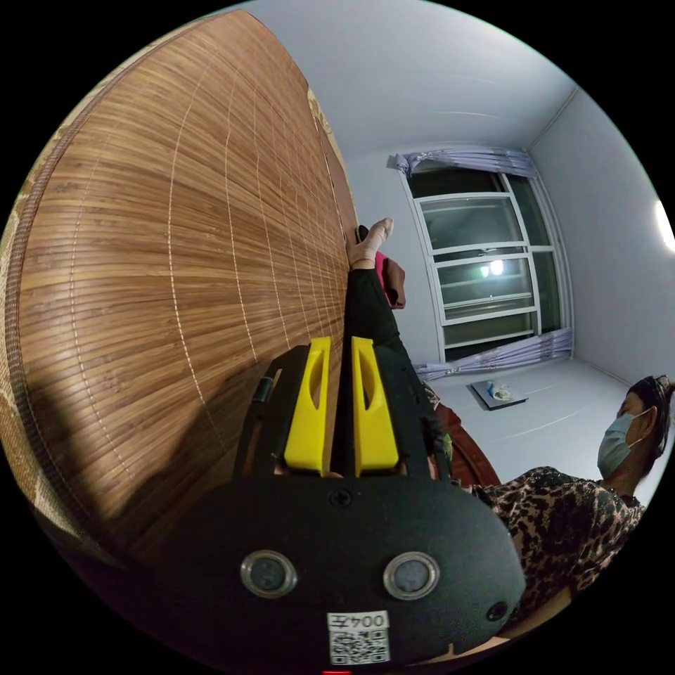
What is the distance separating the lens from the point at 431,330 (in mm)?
2642

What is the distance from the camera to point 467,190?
83.72 inches

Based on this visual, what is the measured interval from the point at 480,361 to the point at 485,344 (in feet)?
1.132

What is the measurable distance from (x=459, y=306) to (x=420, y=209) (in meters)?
1.520

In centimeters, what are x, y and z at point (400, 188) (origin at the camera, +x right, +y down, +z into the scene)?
(87.4, -223.1, 226.3)

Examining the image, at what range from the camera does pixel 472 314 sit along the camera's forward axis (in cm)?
253.8

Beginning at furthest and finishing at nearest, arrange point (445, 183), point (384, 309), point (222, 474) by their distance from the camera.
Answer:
point (445, 183) → point (384, 309) → point (222, 474)

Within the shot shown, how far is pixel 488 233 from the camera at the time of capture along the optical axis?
87.21 inches

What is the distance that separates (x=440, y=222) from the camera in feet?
7.731

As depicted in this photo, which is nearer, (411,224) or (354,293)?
(354,293)

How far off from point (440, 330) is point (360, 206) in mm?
2105

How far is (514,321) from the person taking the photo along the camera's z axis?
2381 mm

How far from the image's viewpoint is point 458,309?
256.6cm

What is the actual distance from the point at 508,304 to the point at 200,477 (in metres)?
3.570

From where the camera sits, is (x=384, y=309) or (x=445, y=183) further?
(x=445, y=183)

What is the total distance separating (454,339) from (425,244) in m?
1.435

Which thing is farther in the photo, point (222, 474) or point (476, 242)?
point (476, 242)

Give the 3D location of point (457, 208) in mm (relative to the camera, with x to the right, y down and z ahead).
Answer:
(1758, -2009, 2244)

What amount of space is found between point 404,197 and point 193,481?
127.83 inches

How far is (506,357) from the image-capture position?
2.317 m

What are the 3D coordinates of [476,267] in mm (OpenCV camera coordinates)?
(2005, -1106, 2380)

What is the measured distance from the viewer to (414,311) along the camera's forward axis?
263.6cm

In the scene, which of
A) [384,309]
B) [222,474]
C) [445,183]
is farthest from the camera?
[445,183]
